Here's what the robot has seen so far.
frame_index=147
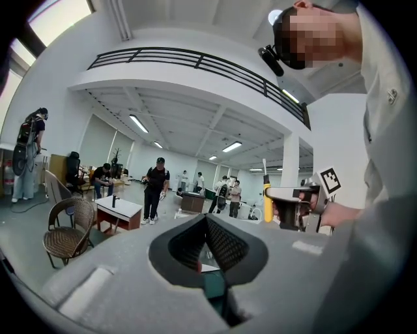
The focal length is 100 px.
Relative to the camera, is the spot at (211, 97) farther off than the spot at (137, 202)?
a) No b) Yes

a)

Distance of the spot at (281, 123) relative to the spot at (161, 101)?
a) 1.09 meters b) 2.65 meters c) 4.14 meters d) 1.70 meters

b)

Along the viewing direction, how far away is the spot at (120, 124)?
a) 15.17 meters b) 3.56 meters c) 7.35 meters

b)

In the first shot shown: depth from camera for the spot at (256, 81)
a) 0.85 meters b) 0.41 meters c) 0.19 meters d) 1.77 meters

d)

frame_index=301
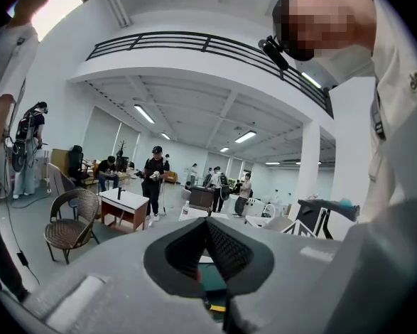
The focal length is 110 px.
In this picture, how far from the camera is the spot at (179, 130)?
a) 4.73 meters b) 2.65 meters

a)

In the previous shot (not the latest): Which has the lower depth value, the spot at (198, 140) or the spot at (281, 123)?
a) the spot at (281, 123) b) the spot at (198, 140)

a)

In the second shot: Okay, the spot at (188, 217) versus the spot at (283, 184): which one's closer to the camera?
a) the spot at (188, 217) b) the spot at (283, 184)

a)

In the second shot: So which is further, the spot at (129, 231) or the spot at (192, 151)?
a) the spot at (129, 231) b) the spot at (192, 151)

b)

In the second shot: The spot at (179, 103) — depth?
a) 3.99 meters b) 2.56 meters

b)

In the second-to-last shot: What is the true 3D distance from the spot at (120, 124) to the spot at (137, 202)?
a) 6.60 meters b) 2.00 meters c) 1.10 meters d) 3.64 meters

d)

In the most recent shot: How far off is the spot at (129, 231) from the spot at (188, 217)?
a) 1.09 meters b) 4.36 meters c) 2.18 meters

a)

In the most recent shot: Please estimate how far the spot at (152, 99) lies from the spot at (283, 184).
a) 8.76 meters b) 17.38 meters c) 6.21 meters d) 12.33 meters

c)

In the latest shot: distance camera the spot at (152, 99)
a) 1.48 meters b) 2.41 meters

b)

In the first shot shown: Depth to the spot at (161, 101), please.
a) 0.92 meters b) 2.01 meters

b)

